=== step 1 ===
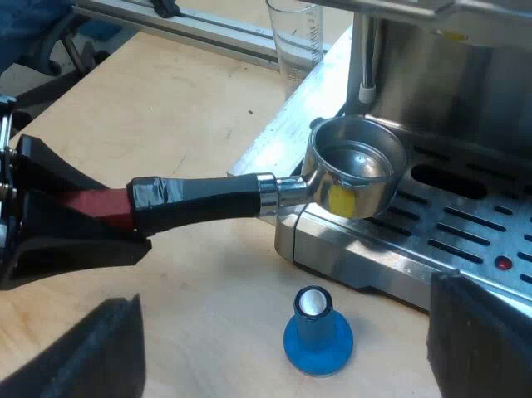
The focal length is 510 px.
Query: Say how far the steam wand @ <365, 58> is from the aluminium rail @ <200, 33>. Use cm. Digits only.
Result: 29.0
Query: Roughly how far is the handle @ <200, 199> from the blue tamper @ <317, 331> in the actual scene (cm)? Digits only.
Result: 12.1
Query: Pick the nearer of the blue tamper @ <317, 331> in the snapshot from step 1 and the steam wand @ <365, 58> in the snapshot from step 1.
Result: blue tamper
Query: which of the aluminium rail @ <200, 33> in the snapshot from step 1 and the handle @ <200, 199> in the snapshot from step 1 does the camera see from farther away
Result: aluminium rail
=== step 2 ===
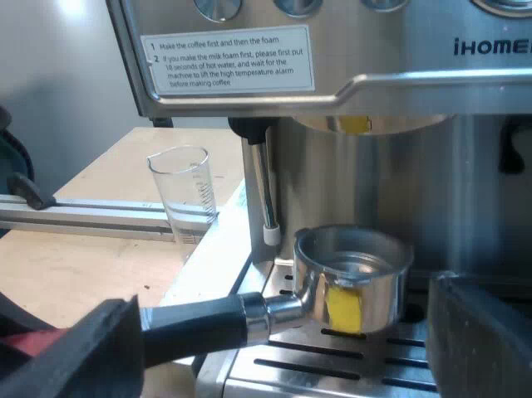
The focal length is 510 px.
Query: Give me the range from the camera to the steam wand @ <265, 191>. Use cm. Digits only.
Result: 35.8
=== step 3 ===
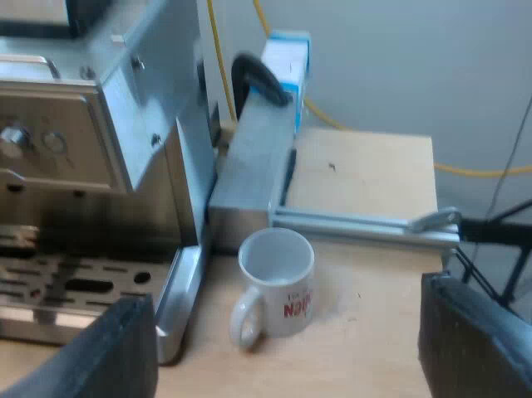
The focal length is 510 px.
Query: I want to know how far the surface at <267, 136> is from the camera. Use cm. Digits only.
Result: 73.4
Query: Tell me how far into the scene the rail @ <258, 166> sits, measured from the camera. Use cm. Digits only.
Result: 68.4
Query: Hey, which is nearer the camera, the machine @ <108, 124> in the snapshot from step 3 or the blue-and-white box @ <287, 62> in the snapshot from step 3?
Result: machine
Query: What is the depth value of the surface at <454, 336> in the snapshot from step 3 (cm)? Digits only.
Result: 9.5
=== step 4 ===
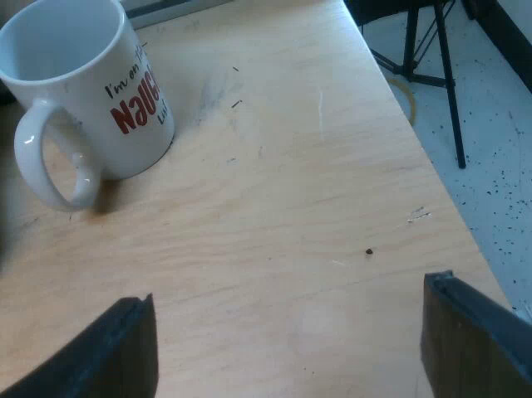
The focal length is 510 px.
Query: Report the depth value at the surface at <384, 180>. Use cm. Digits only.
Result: 32.5
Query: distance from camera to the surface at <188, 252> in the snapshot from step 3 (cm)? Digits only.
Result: 60.7
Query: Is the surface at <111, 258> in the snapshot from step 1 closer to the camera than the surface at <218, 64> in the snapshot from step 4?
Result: yep
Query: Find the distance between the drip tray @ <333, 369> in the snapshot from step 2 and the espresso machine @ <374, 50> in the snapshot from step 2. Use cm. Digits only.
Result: 19.7
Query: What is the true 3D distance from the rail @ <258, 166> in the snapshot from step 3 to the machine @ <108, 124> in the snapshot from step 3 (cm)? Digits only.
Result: 32.4
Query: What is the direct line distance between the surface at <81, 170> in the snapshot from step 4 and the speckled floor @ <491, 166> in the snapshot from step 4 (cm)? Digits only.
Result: 112.9
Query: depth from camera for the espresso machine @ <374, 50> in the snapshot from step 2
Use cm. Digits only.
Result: 18.6
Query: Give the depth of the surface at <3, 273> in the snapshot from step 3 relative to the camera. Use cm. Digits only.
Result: 58.4
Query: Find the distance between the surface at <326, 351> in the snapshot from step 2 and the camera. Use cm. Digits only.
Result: 32.3
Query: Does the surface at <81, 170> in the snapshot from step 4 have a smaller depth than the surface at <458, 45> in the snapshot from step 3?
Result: yep
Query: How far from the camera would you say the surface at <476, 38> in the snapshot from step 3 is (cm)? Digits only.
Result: 125.2
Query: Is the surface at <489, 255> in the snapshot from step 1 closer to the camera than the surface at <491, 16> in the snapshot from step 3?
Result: yep
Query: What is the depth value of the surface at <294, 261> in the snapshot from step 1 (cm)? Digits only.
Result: 40.3
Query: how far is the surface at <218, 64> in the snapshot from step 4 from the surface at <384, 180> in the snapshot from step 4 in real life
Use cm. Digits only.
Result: 17.2
